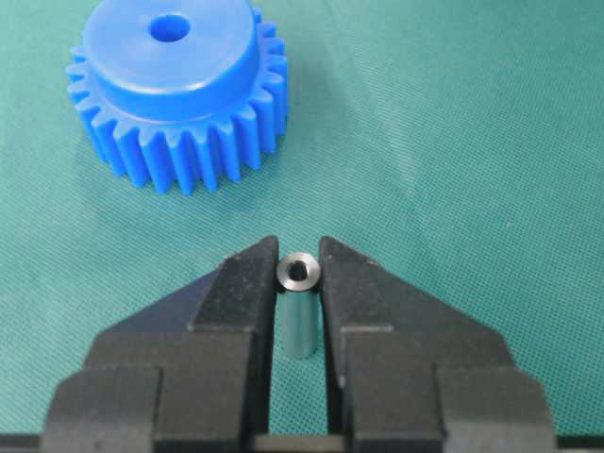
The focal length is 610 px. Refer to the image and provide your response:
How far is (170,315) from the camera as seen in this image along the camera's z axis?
3.99 inches

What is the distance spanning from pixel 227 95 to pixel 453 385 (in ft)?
0.482

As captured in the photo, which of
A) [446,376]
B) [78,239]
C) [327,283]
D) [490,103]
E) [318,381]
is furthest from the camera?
[490,103]

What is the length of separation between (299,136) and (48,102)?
10.4 cm

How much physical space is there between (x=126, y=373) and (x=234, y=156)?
0.141m

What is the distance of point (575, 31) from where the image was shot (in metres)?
0.269

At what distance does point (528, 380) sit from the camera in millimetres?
82

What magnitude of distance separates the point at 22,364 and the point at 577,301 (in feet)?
0.595

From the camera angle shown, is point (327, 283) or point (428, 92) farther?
point (428, 92)

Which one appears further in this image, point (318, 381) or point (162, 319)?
point (318, 381)

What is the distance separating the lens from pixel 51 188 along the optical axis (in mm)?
228

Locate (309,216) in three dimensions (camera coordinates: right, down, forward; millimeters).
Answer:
(4, -7, 222)

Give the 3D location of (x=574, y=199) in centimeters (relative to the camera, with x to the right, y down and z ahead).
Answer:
(10.1, -1.3, 22.5)

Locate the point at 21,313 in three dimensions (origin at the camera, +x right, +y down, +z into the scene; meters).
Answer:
(-0.092, 0.026, 0.203)

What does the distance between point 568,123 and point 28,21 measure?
0.235m

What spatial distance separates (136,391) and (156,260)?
0.446 ft

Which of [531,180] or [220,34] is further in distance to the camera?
[531,180]

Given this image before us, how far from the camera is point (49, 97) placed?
0.822 ft

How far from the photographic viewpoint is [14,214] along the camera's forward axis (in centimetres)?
22.2

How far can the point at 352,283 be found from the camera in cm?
11.8

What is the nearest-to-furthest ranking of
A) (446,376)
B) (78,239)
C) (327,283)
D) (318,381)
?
(446,376), (327,283), (318,381), (78,239)

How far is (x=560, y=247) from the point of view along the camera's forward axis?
21.4 centimetres

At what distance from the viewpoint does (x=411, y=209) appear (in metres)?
0.222
